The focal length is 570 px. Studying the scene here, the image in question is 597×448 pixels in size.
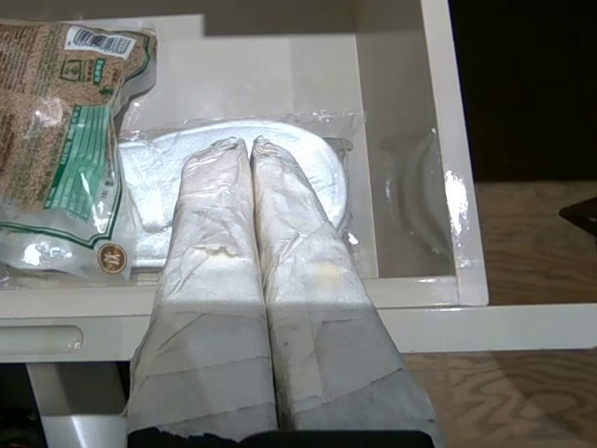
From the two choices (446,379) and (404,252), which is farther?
(446,379)

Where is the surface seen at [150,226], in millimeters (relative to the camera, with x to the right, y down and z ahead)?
(-112, 2, 415)

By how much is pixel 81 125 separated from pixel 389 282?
251 mm

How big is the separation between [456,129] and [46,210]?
27.7cm

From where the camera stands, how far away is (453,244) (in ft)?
1.089

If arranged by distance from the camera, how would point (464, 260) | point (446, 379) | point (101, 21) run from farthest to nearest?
point (446, 379)
point (101, 21)
point (464, 260)

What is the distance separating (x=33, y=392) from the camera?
0.536 m

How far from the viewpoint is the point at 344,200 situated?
430 mm

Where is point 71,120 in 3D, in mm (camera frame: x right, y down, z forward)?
(-174, -79, 408)

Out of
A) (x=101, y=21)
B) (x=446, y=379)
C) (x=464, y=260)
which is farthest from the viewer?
(x=446, y=379)

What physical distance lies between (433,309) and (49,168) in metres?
0.279

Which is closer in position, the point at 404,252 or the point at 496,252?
the point at 404,252

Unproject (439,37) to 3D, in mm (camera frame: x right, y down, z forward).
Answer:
(79, -107, 338)

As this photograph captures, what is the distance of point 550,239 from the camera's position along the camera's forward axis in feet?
3.061

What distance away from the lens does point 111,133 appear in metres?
0.411

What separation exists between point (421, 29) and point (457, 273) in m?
0.142

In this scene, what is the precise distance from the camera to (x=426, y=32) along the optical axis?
0.337 meters

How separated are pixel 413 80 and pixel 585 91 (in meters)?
0.720

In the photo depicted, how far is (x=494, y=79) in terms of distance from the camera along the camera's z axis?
3.121ft

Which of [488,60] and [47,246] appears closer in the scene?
[47,246]

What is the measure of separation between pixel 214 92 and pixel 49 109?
0.139 meters

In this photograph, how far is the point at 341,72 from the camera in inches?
19.30

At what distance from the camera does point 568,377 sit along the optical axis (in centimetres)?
92.3
